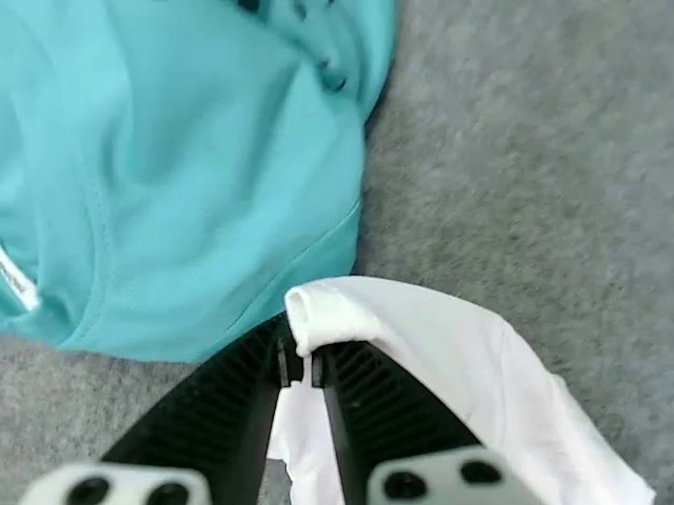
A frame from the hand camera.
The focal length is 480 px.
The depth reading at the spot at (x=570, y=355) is 11 inches.
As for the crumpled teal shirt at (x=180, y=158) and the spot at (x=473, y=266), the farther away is the spot at (x=473, y=266).
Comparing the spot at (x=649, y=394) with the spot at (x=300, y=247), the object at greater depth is the spot at (x=649, y=394).
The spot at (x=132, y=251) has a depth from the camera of 7 inches.
